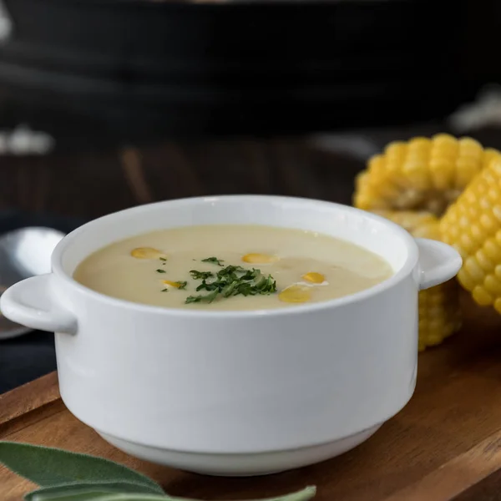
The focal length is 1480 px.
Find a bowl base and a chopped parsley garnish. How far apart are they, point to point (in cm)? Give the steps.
Bowl base: pixel (241, 459), depth ~ 41.6 cm
Chopped parsley garnish: pixel (232, 284), depth ~ 43.7 cm
Gap across the image ~ 4.9 cm
Depth gap = 43.7 - 41.6 = 2.1 cm
Total distance = sqrt(gap across the image**2 + depth gap**2) = sqrt(4.9**2 + 2.1**2) = 5.3 cm
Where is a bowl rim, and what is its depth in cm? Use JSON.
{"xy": [241, 312], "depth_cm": 40.0}
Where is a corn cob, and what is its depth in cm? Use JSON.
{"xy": [420, 174], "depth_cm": 55.6}
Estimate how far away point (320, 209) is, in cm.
48.9
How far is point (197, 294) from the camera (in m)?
0.435
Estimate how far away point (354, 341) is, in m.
0.412
